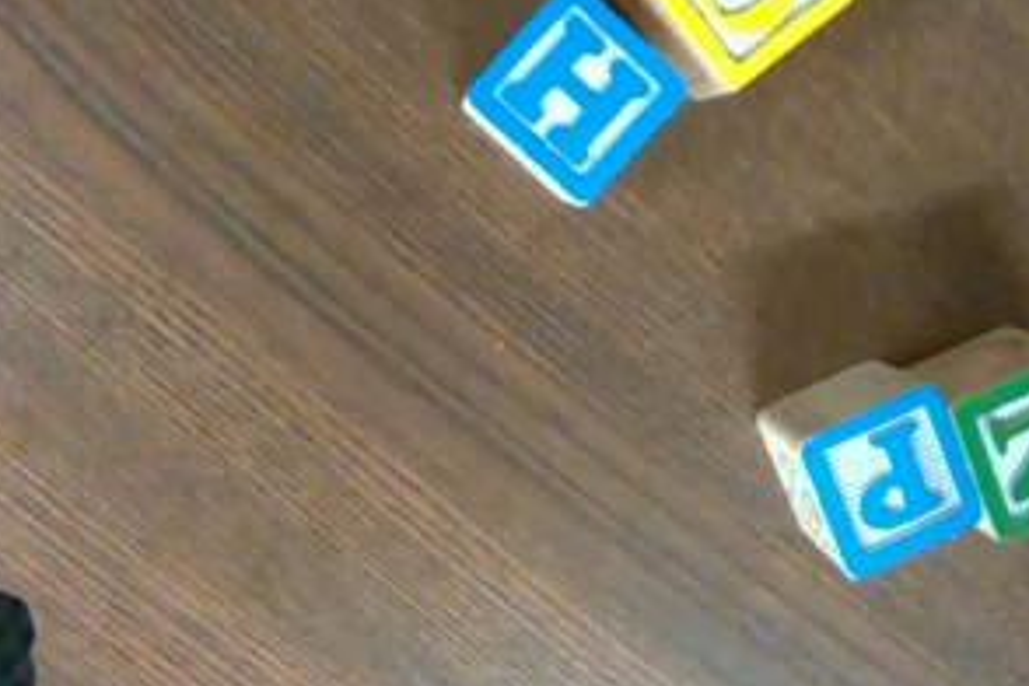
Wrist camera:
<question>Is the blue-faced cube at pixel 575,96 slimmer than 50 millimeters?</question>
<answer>yes</answer>
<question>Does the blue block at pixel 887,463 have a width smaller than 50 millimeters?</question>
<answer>yes</answer>
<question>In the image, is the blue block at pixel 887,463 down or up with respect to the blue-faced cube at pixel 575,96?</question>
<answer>down</answer>
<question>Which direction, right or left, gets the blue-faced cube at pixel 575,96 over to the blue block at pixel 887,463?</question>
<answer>right</answer>
